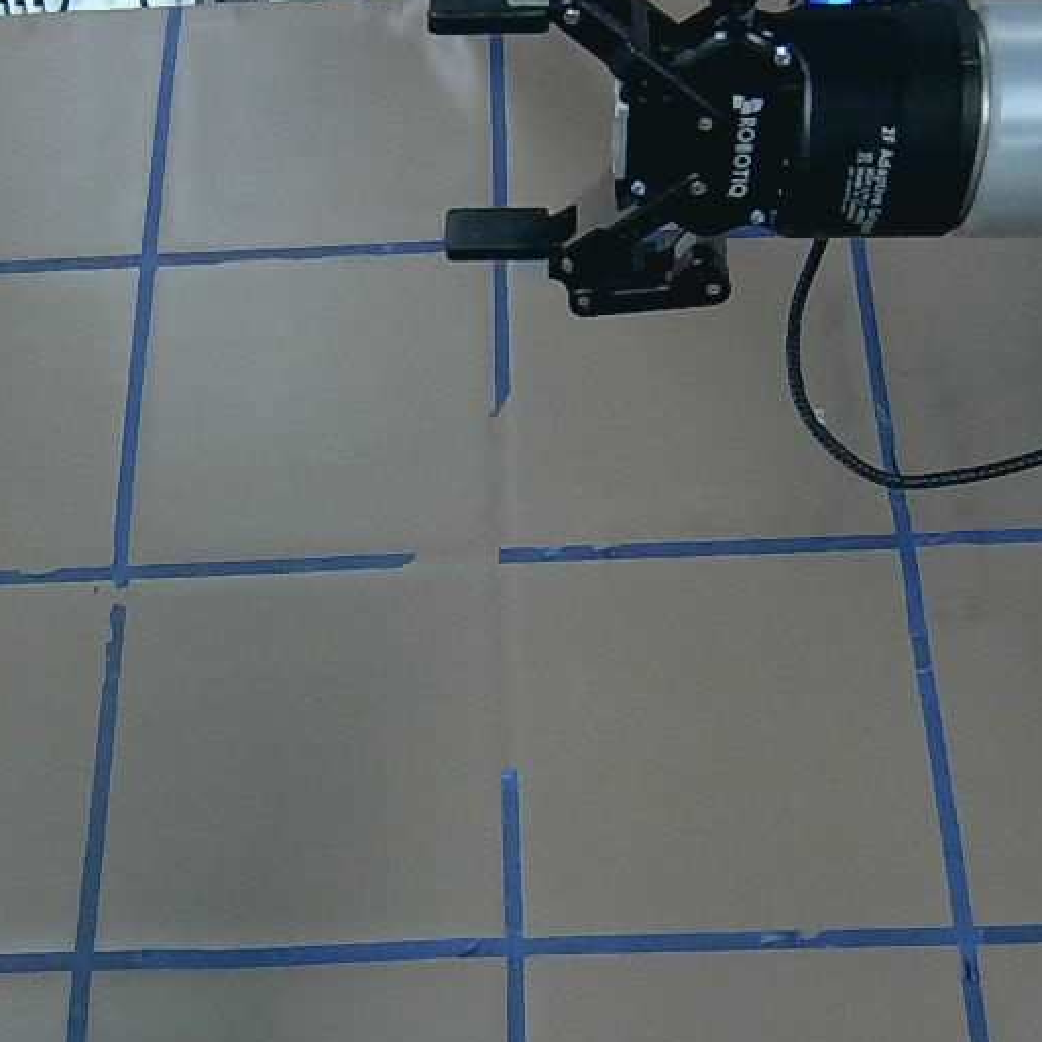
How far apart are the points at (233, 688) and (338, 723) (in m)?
0.07
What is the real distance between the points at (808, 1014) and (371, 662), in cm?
31.9
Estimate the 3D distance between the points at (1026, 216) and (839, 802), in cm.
42.5
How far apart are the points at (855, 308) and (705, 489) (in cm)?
17.0
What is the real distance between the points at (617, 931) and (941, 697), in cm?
23.5
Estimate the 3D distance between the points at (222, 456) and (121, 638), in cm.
13.8
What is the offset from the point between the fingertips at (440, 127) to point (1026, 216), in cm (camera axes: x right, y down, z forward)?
19.1, 3.6, -2.3
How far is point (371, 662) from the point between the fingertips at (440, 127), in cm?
43.2
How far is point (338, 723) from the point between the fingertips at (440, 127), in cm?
43.8
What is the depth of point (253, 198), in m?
1.01
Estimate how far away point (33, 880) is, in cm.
81.8
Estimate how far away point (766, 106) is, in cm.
45.7
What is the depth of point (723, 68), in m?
0.45
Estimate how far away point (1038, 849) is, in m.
0.80
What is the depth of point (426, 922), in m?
0.79
